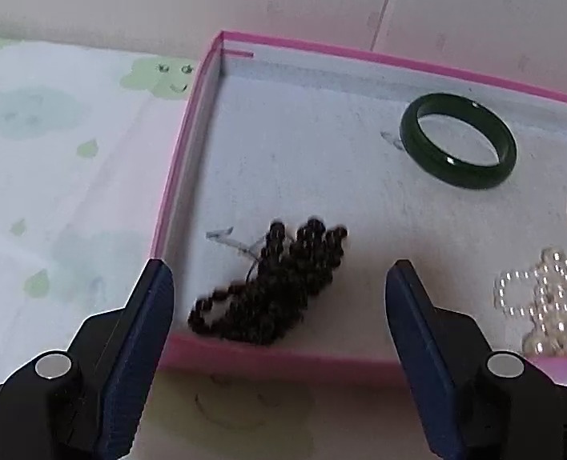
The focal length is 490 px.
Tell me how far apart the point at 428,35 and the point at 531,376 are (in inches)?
9.98

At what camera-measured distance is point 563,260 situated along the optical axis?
0.749 feet

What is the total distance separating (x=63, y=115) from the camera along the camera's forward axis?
0.24 metres

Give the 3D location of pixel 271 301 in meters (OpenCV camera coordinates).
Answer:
(-0.004, 0.025, 0.173)

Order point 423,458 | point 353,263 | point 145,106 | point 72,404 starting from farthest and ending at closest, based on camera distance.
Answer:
point 145,106 → point 353,263 → point 423,458 → point 72,404

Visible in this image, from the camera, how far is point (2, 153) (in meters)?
0.21

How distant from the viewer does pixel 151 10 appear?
0.890 ft

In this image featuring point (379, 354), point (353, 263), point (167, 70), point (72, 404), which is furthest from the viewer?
point (167, 70)

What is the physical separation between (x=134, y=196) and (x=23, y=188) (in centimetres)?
5.4

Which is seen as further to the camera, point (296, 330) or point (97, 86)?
point (97, 86)

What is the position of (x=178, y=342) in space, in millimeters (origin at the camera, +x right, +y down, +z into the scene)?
(-32, 35, 147)

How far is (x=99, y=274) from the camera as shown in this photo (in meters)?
0.19

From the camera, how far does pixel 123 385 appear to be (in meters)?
0.08

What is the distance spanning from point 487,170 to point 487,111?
5.1cm

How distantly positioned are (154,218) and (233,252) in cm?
3.8

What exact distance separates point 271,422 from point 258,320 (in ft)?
0.12

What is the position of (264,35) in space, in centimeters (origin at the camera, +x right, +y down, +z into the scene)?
(-1.1, -10.9, 26.3)

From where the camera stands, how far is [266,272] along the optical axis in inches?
7.11

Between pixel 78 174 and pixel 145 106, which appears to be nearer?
pixel 78 174

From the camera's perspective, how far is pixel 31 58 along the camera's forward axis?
10.42 inches

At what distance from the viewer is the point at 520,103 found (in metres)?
0.29

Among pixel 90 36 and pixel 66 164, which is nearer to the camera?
pixel 66 164

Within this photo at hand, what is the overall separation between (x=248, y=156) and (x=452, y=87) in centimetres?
13.6
